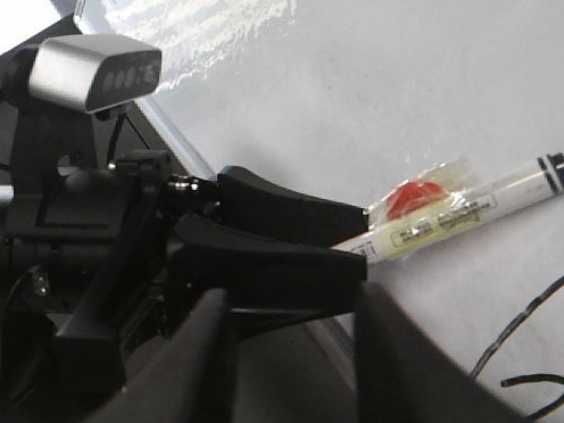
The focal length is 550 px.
quick check: point (217,91) or point (156,2) closer to cam?
A) point (156,2) B) point (217,91)
B) point (217,91)
In this picture, how far from the camera is point (486,196)?
A) 5.3 inches B) 9.7 inches
B) 9.7 inches
how far away is point (472,214) from the camera in this shot
A) 9.8 inches B) 5.7 inches
A) 9.8 inches
Tell me the distance from the viewpoint to point (487,209).
A) 13.6 inches B) 9.6 inches
B) 9.6 inches
